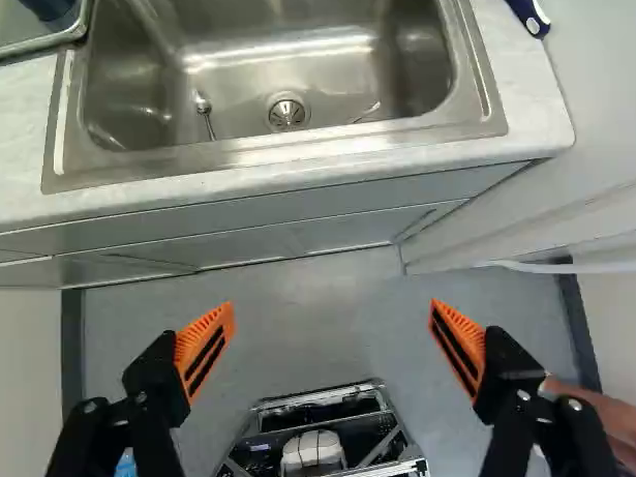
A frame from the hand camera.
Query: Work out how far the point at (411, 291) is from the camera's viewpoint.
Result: Approx. 1.116 m
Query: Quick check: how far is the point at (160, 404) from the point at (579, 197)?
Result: Approx. 0.493 m
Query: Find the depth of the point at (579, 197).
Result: Approx. 0.317 m
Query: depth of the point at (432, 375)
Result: Approx. 1.042 m
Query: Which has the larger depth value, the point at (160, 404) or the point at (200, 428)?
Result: The point at (200, 428)
